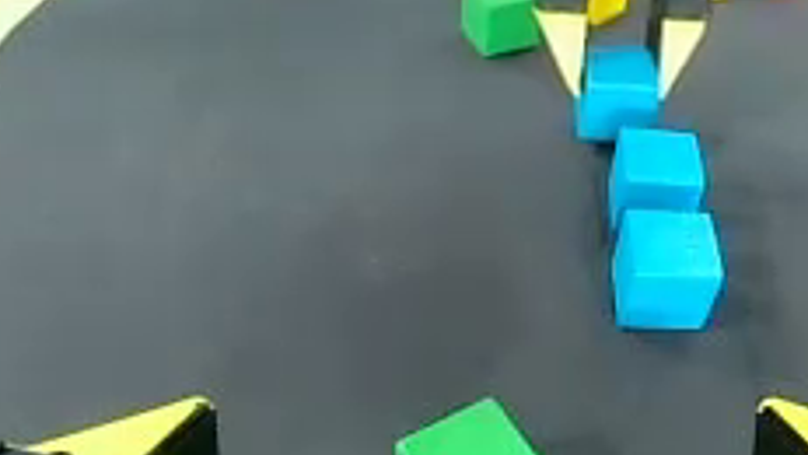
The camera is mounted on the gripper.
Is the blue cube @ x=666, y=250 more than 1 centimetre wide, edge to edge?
yes
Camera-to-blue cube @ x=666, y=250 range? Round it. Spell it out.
twenty-four centimetres
